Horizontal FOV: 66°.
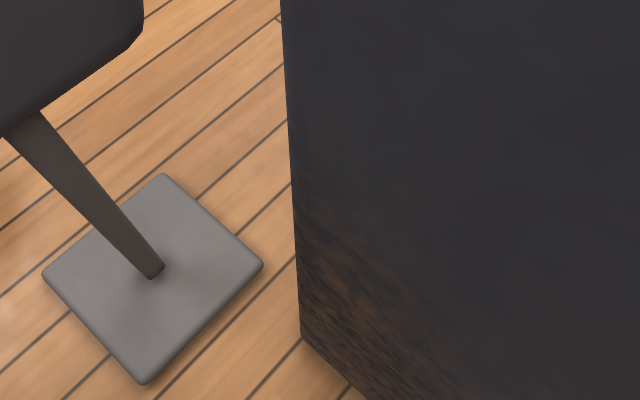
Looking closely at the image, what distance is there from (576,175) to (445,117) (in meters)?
0.057

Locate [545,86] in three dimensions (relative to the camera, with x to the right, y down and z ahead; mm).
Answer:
(75, -38, 163)

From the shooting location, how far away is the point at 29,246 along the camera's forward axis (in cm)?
114.3

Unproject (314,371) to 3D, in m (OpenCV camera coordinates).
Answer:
(-0.012, 0.363, 1.038)

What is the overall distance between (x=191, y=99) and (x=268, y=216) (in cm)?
41.3

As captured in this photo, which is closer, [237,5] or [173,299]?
[173,299]

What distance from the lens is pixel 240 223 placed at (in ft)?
3.874

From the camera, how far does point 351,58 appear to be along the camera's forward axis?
0.745 ft

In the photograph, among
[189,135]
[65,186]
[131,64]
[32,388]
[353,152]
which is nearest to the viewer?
[353,152]

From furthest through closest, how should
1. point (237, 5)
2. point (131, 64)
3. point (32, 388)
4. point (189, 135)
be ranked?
point (237, 5) → point (131, 64) → point (189, 135) → point (32, 388)

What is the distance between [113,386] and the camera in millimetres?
1016

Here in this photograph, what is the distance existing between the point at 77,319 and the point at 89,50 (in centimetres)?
75.1

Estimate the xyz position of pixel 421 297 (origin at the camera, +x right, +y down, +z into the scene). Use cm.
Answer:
(7.8, 7.5, 37.8)

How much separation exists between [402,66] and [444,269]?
155 mm

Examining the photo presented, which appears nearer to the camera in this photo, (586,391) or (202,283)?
(586,391)

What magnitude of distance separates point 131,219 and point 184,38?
59.3 centimetres

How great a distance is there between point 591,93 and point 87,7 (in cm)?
48.6

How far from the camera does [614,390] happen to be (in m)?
0.271

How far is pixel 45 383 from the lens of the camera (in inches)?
39.96

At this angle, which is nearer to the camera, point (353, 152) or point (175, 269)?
point (353, 152)

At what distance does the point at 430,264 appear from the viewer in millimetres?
325

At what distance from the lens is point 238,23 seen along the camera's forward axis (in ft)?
4.789

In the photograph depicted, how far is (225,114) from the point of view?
131.7cm
